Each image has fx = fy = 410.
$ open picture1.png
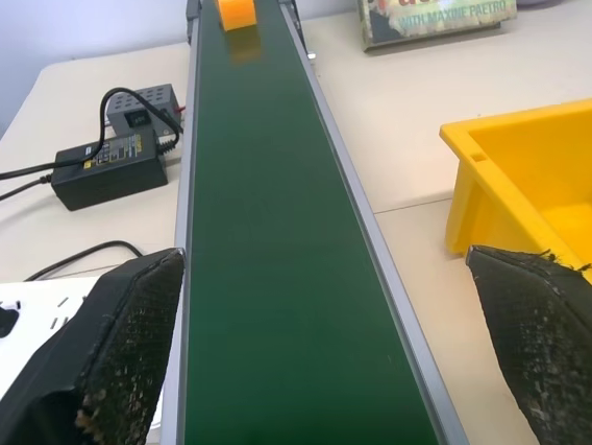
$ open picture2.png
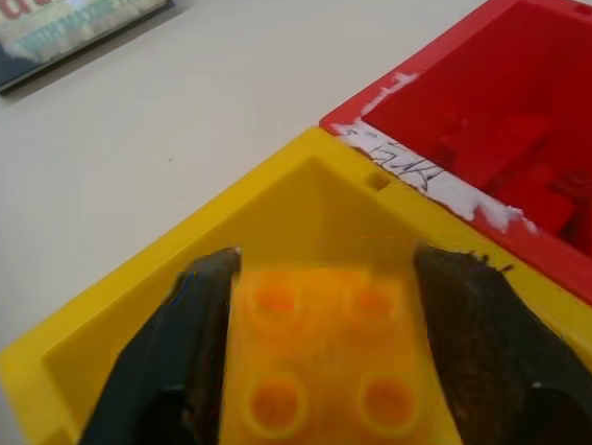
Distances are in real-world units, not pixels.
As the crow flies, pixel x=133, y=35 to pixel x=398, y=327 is 14 inches.
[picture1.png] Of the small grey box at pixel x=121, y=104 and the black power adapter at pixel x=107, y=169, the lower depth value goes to the black power adapter.
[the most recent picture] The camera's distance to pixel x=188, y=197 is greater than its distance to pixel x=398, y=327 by 5 inches.
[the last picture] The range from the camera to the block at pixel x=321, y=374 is 4 inches.
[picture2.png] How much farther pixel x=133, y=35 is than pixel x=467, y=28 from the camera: 7 inches.
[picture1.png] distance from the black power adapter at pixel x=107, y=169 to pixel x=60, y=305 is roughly 5 inches
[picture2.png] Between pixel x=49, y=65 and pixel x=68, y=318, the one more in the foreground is pixel x=68, y=318.
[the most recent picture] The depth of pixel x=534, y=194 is 7 inches.
